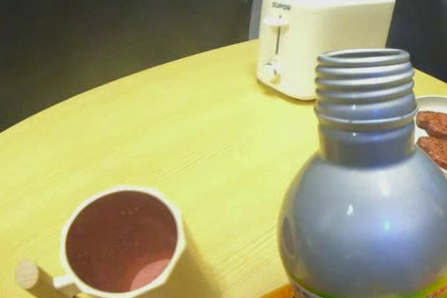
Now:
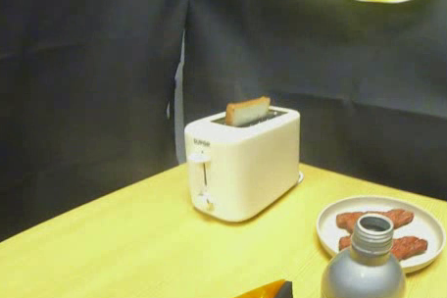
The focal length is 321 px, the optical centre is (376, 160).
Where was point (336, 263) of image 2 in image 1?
moved
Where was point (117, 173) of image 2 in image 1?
[179, 54]
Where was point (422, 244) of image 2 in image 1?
out of view
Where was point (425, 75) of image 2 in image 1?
out of view
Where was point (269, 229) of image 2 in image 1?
hidden
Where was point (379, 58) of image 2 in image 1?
out of view
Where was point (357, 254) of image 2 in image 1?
moved
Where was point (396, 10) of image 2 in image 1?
out of view
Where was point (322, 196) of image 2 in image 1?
hidden
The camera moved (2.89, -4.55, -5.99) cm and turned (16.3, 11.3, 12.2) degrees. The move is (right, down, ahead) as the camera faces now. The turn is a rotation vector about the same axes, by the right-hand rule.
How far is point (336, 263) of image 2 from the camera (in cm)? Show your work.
Same point in image 1: it moved, so can't triangulate
Depth by eye ~ 19.3 cm
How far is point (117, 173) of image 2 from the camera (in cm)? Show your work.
Same point in image 1: (179, 54)
Lens distortion: too large to triangulate
Depth by eye ~ 73.0 cm
